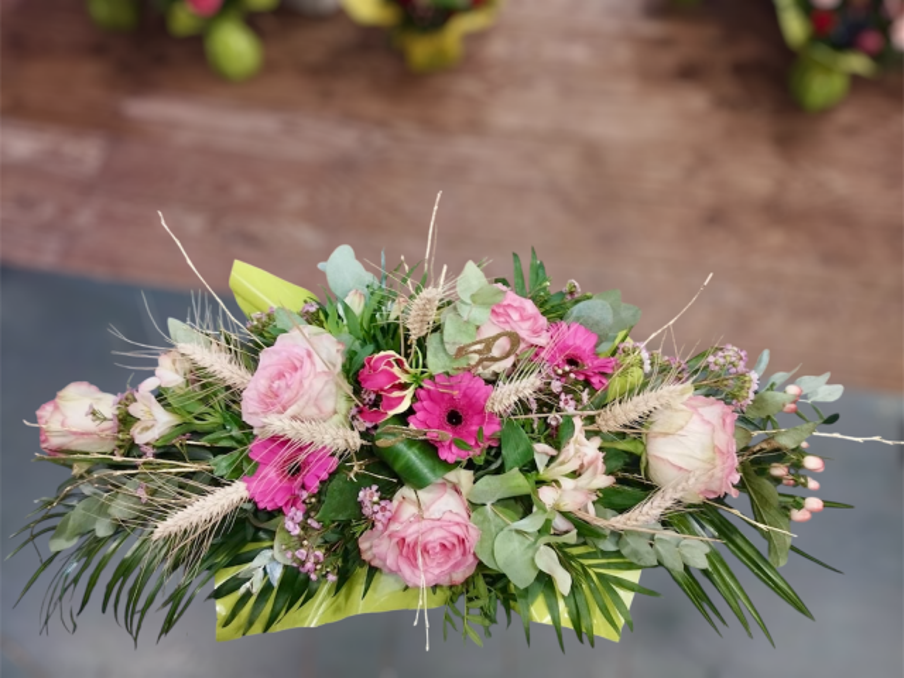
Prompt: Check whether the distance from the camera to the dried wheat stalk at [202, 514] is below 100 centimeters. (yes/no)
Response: yes

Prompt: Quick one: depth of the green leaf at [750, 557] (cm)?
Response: 70.3 centimeters

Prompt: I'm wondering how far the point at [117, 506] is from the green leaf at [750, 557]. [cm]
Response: 40.5 centimeters

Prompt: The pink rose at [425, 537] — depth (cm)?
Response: 65.7 centimeters

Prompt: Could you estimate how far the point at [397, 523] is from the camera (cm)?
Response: 66.7 centimeters

